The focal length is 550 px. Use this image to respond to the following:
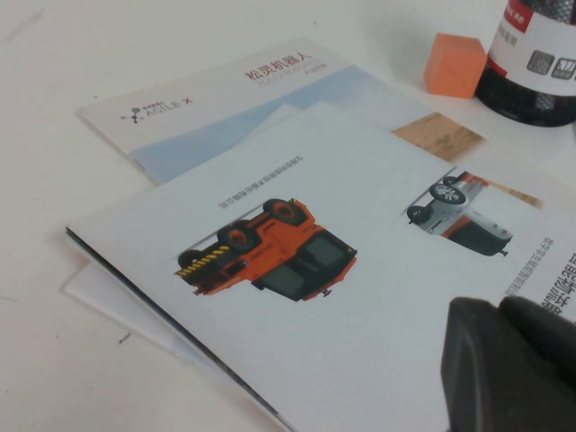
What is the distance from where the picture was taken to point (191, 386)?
0.239 m

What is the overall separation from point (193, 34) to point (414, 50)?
0.649ft

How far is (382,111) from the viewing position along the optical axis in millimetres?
413

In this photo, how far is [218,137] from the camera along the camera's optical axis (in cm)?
37.8

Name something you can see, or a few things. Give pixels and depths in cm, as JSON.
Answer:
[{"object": "brochures", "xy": [298, 298], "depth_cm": 27.3}, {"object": "orange block", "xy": [454, 65], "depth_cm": 42.8}, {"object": "pen holder", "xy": [532, 63], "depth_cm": 39.4}]

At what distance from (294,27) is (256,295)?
32.3cm

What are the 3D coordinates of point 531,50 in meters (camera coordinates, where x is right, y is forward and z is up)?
(0.170, 0.389, 0.120)

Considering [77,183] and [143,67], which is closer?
[77,183]

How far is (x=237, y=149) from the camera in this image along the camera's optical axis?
36.5cm

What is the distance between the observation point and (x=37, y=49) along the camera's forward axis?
44.3cm

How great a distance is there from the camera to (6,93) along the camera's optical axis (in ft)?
1.303

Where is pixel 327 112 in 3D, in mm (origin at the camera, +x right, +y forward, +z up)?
(27, 403, 81)

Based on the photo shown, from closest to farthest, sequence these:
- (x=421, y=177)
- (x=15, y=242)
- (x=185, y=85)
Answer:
(x=15, y=242) < (x=421, y=177) < (x=185, y=85)

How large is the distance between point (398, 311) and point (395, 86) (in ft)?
0.779

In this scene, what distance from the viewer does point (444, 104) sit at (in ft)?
1.418

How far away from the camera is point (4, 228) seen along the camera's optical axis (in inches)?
11.91

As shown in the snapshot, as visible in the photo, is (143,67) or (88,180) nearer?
(88,180)

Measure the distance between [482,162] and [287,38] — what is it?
0.220m
